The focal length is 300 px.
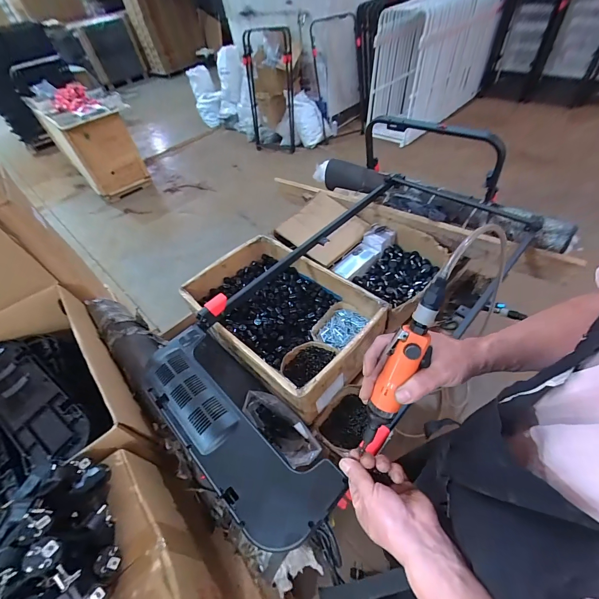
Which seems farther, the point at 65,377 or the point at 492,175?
the point at 492,175

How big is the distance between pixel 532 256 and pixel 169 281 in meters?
2.14

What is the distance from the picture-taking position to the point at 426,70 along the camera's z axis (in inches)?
82.02

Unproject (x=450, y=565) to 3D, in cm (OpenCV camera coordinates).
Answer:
(16.4, 28.9, 32.9)

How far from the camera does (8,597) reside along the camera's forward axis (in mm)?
344

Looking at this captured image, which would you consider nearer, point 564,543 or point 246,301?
point 564,543

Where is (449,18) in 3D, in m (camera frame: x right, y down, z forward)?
(0.823, -1.541, 1.666)

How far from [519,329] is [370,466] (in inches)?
11.04

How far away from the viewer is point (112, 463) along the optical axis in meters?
0.53

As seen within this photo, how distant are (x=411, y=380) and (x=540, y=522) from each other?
0.16 meters

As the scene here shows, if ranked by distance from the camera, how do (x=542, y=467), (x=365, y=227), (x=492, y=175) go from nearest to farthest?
(x=542, y=467) < (x=492, y=175) < (x=365, y=227)

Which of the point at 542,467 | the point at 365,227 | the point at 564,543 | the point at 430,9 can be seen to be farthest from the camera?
the point at 430,9

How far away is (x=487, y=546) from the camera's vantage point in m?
0.31

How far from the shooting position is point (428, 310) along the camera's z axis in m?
0.35

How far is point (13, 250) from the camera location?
2.459 feet

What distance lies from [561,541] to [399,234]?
0.93m

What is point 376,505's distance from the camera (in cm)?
38.5

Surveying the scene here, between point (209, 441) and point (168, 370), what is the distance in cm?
18.6

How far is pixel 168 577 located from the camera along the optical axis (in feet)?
1.40

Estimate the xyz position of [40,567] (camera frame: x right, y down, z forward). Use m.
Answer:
(-0.292, 0.302, 0.342)

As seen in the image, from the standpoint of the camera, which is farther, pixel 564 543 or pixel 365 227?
pixel 365 227

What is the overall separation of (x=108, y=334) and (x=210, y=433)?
457mm

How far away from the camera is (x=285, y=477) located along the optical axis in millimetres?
511
